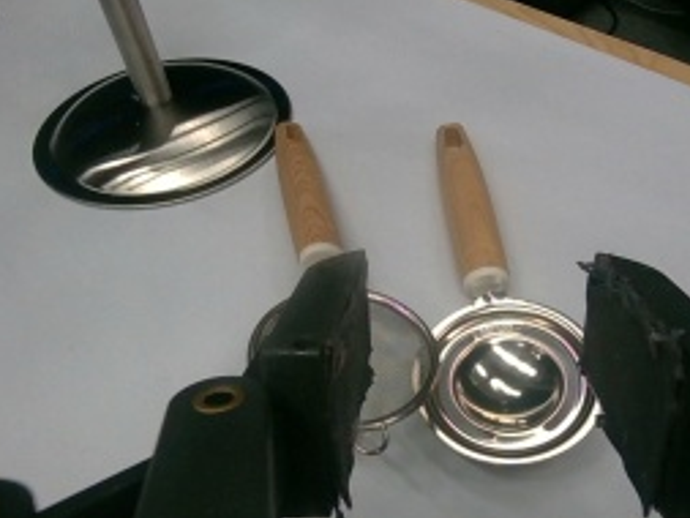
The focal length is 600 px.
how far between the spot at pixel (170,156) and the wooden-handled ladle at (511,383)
22.7 centimetres
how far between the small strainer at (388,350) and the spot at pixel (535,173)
13.9 centimetres
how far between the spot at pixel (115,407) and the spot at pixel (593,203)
24.1 centimetres
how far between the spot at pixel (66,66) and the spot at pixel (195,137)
14.2 centimetres
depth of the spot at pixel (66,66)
43.1 centimetres
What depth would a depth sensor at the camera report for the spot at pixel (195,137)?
35.3 centimetres
